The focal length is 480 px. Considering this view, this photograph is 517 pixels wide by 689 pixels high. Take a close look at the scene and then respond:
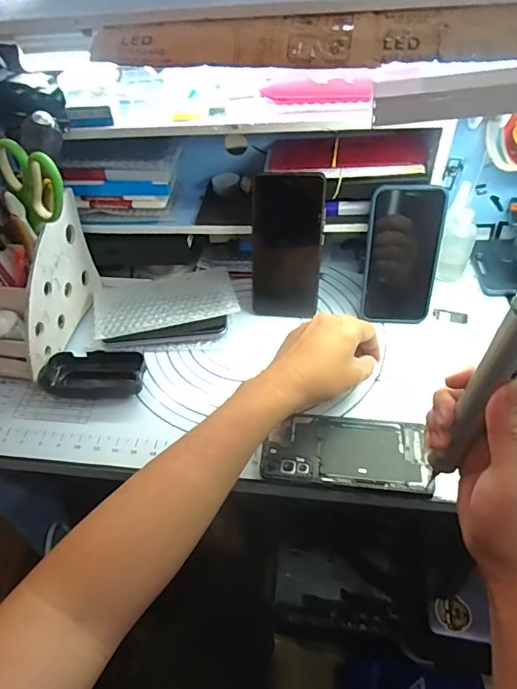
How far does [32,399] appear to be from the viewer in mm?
509

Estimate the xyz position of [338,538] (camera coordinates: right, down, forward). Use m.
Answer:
(0.142, 0.348, 0.861)

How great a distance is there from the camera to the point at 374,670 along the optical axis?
86.4 cm

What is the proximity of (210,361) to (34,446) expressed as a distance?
0.206 meters

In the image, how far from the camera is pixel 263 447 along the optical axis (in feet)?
1.493

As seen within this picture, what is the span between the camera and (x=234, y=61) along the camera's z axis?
15.96 inches

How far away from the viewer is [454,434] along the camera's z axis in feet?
1.156

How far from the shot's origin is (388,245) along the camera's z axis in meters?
0.737

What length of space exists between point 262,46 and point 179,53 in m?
0.069

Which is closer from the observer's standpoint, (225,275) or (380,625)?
(225,275)

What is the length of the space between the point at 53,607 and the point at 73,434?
206 millimetres

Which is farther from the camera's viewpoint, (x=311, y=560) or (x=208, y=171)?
(x=311, y=560)

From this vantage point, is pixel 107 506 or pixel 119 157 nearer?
pixel 107 506

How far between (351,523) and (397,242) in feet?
1.610

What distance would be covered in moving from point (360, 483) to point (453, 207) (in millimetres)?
350

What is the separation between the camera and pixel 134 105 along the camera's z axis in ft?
1.670

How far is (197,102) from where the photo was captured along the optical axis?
1.835 feet

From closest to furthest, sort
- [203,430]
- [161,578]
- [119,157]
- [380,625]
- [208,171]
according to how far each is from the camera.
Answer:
[161,578] < [203,430] < [119,157] < [208,171] < [380,625]

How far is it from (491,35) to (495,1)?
0.037 m

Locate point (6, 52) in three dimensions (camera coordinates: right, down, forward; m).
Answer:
(-0.262, -0.302, 0.496)

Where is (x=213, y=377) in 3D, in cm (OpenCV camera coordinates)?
(-5.2, 3.9, 54.3)

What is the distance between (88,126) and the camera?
1.663ft

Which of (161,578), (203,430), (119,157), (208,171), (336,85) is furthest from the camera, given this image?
(208,171)
